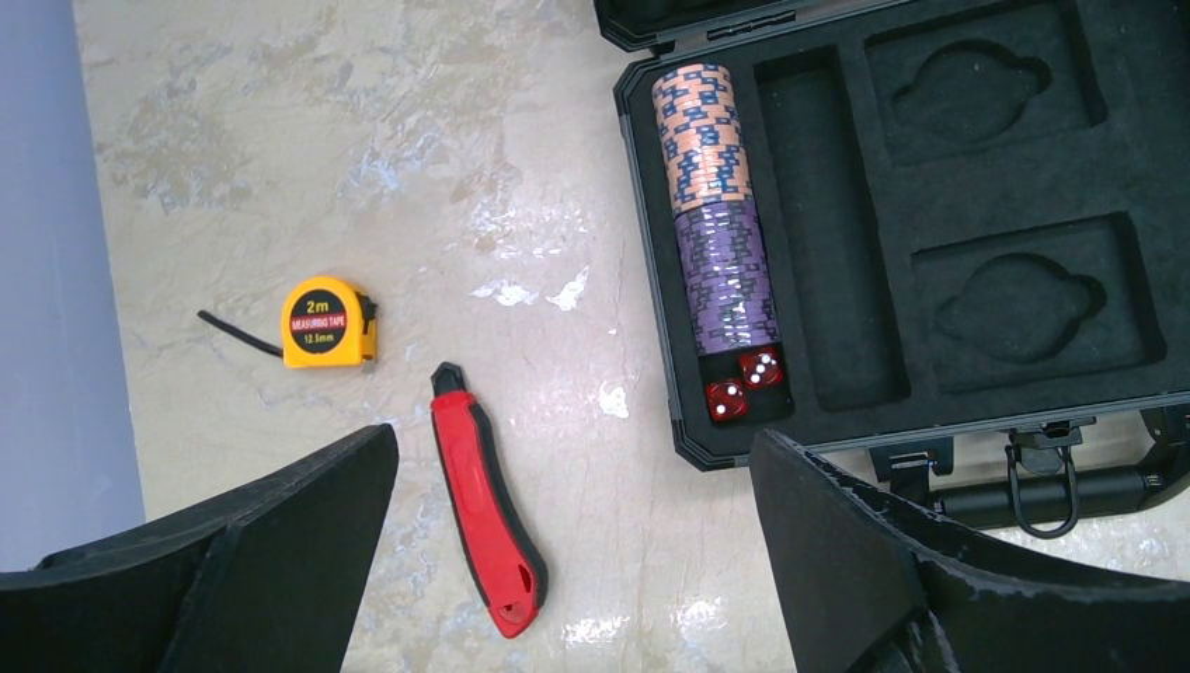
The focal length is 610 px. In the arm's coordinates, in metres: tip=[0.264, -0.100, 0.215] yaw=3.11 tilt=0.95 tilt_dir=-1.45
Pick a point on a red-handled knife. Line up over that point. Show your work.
Red-handled knife: pixel (505, 564)
Spot straight below the gripper: (663, 416)
Gap right in the picture ≈ -0.086 m
Gap up in the picture ≈ -0.083 m
Picture right, in the arm's axes = (cos(yaw), sin(yaw)) = (cos(3.11), sin(3.11)) = (-1.000, 0.032)
Picture up, in the arm's axes = (-sin(yaw), cos(yaw)) = (-0.032, -1.000)
Move = gap right · picture right + gap up · picture up = -0.086 · (-1.000, 0.032) + (-0.083) · (-0.032, -1.000) = (0.089, 0.080) m
Goal = tip + move = (0.264, -0.100) + (0.089, 0.080) = (0.353, -0.020) m
Distance to move = √(0.089² + 0.080²) = 0.120 m
Lined up before moving (within 0.02 m)? 0.120 ≥ 0.02, so no
